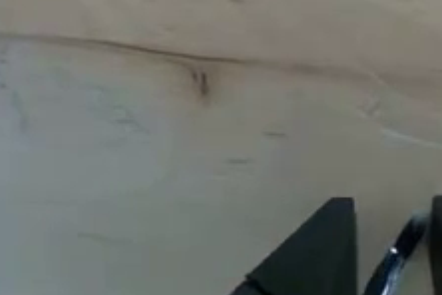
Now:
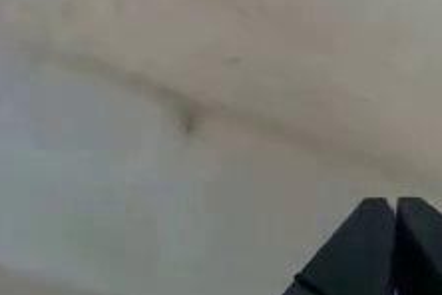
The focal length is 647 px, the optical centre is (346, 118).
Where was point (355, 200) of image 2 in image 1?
[432, 143]
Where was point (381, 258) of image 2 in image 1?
on the gripper
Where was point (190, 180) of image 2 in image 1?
[217, 159]
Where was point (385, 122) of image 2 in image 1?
out of view
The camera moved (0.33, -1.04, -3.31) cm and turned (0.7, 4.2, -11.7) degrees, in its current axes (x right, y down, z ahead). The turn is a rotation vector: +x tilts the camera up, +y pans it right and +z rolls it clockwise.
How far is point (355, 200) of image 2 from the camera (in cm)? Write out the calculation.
In image 1: (432, 143)
Lens distortion: small
Without the rotation = (432, 143) rotated by (-0.7, -4.2, 11.7) degrees = (377, 163)
Shift in y = 163 − 200 = -37 px
Pixels from centre = 163 − 118 = 45 px
Depth = (focal length × move down − pixels from centre × move ahead) / shift = (647 × (-1.04) − 45 × (-3.31)) / (-37) = (-672.88 − (-148.95)) / (-37) = -523.93 / (-37) = 14.2 cm
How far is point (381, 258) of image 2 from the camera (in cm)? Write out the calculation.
In image 1: it moves with the camera, so can't triangulate
Depth ≈ 8.1 cm
